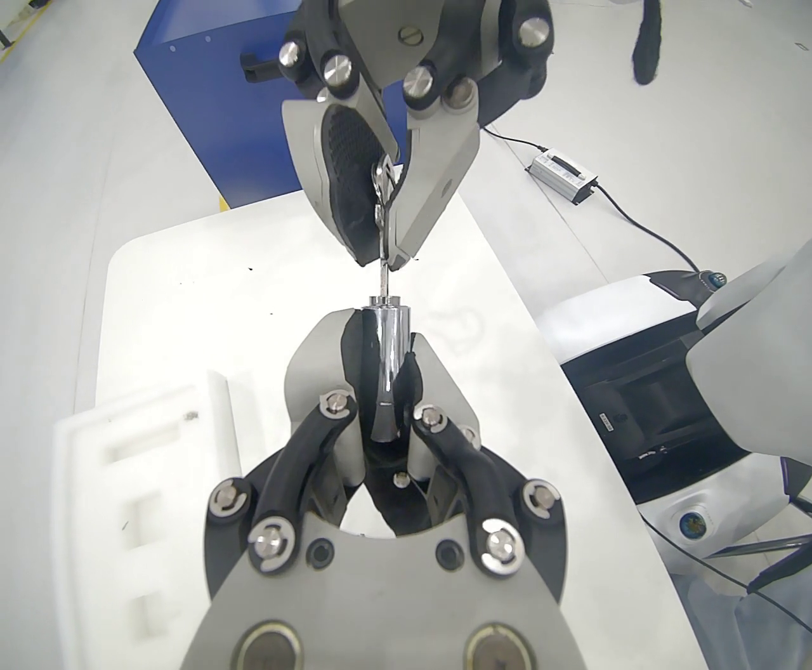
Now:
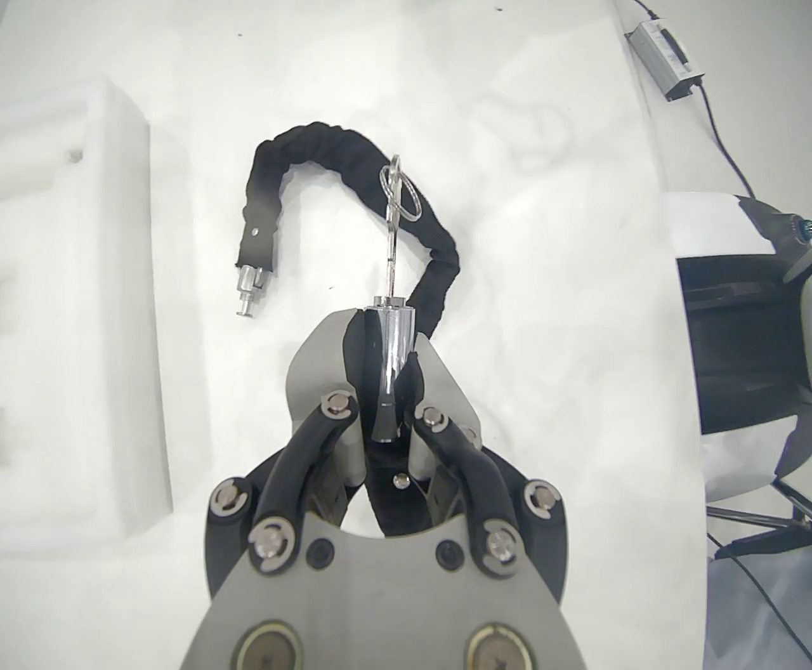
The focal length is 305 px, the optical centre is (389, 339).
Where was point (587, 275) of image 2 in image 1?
[513, 411]
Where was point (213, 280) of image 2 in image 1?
hidden
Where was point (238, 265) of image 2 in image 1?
hidden
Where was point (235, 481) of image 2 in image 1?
on the gripper
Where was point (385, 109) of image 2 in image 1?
hidden
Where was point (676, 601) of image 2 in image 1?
[665, 638]
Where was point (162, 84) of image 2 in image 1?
[230, 352]
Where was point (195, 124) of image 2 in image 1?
[255, 374]
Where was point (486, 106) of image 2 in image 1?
[423, 322]
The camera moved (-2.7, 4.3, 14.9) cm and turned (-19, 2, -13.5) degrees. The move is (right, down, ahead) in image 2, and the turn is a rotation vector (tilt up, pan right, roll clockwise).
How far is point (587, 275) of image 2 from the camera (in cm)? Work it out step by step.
In image 1: (513, 411)
Lens distortion: small
Without the rotation = (513, 411) rotated by (19, -2, 13.5) degrees = (489, 334)
Disparity in x = 489 - 587 = -98 px
Pixels from centre = 489 - 389 = 100 px
Depth = (focal length * move right - pixels from centre * move ahead) / disparity = (305 * (-2.7) - 100 * 14.9) / (-98) = (-823.5 - 1490) / (-98) = -2313.5 / (-98) = 23.6 cm
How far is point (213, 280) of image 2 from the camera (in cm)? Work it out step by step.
In image 1: hidden, so can't triangulate
Depth by eye ~ 21.8 cm
